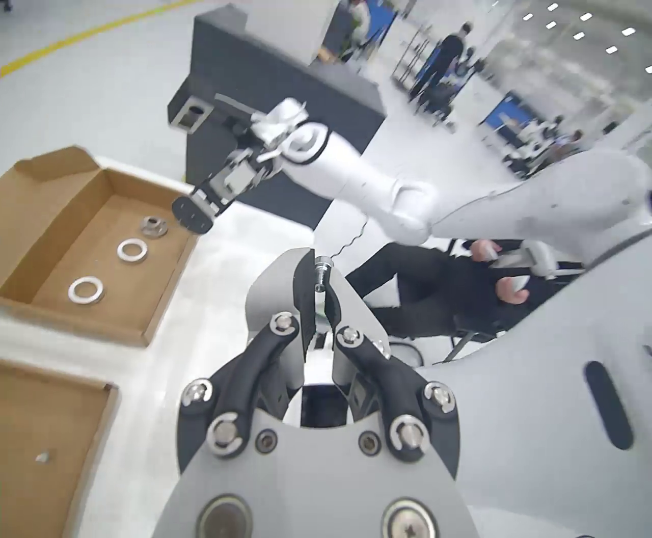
Operator: Tell me the distance from the viewpoint to pixel (271, 118). (Unit: mm)
Robot: 378
Operator: Tell me the distance from the viewpoint to pixel (80, 398). (Unit: mm)
Robot: 335
Operator: Tell me the distance from the viewpoint to the nut at pixel (153, 227). (Unit: mm)
Robot: 509
Operator: Tell me the distance from the viewpoint to the small bolt at pixel (322, 266). (Unit: mm)
Robot: 129
